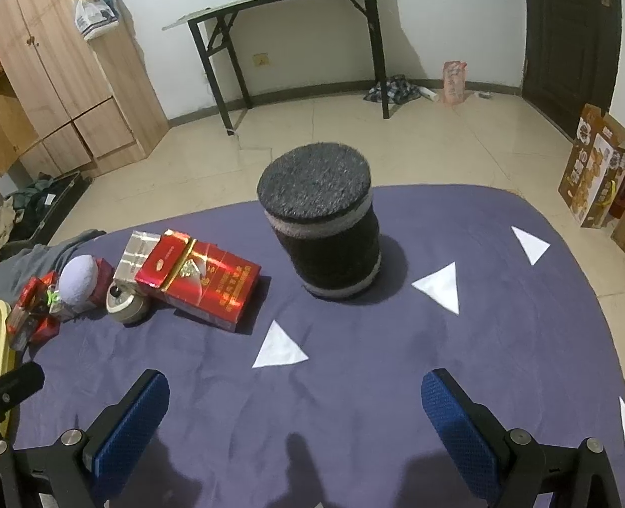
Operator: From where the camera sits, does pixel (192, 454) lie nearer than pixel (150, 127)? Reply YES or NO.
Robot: YES
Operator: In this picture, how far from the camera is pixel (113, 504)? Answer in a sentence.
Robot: Pixel (113, 504) appears at a camera distance of 0.16 m.
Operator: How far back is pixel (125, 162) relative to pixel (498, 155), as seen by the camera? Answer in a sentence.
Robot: How much farther pixel (125, 162) is than pixel (498, 155) from the camera: 0.46 m.
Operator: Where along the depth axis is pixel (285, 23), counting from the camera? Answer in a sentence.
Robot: The image puts pixel (285, 23) at a depth of 1.58 m.
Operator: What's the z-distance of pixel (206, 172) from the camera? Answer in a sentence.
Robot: Pixel (206, 172) has a depth from the camera of 1.53 m.
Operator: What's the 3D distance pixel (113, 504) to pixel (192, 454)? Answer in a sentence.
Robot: Pixel (192, 454) lies at a distance from pixel (113, 504) of about 0.10 m.
